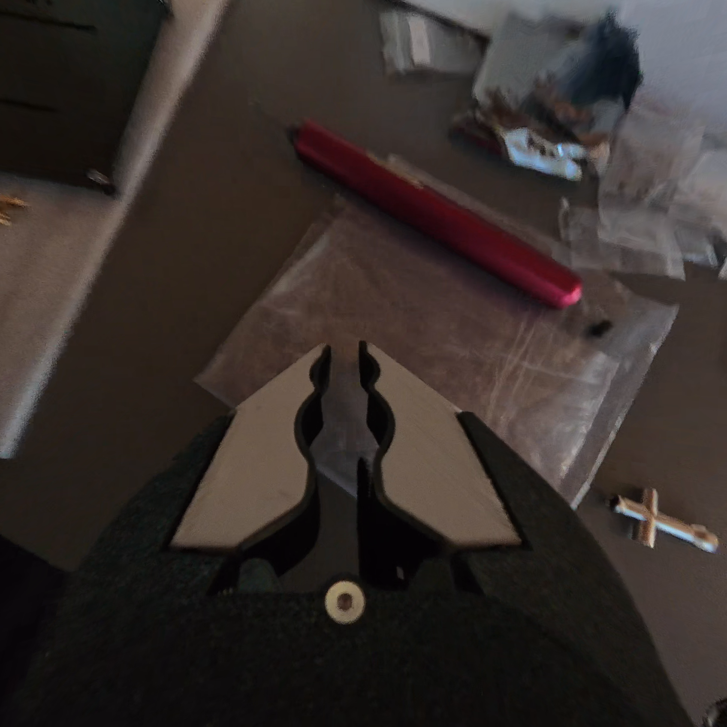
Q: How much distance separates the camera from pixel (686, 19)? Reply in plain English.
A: Roughly 19.0 cm from the viewpoint.
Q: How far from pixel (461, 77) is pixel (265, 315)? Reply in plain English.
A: Best guess: 19.0 cm.
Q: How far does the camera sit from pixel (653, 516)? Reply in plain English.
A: About 16.3 cm.
